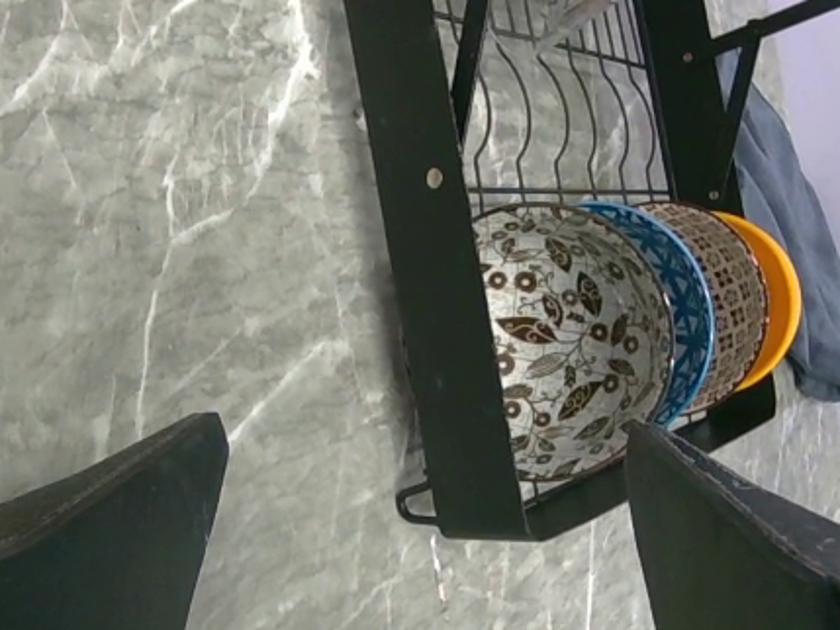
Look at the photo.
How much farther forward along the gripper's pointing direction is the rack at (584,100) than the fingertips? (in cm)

Approx. 37.3 cm

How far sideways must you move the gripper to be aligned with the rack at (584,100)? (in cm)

Right 8.9 cm

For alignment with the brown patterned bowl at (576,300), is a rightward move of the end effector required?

Yes

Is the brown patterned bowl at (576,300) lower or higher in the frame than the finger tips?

Higher

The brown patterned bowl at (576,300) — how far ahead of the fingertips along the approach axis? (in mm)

Approx. 163 mm

